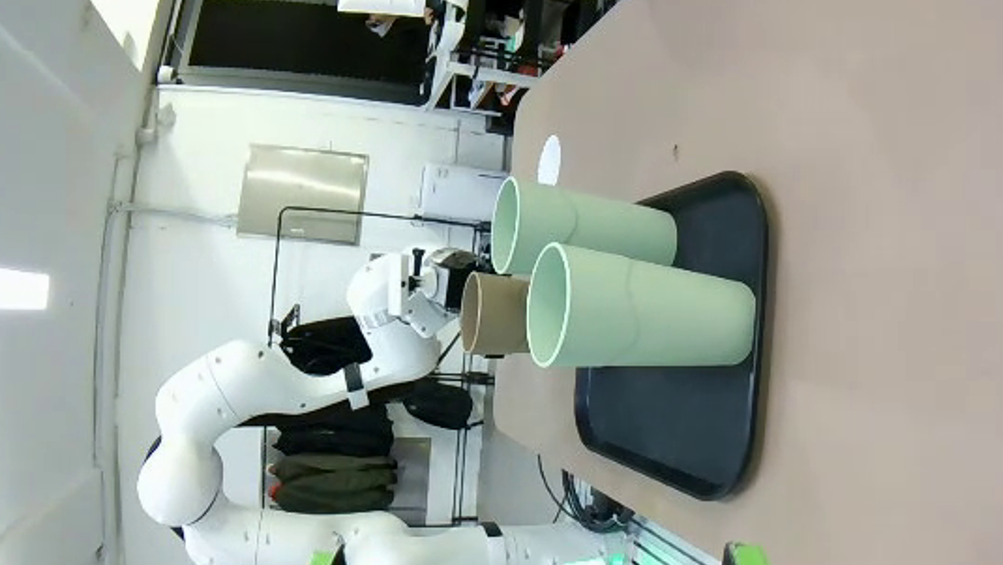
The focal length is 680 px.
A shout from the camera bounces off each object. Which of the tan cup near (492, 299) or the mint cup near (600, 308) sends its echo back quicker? the mint cup
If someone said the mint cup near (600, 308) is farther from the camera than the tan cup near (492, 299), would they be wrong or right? wrong
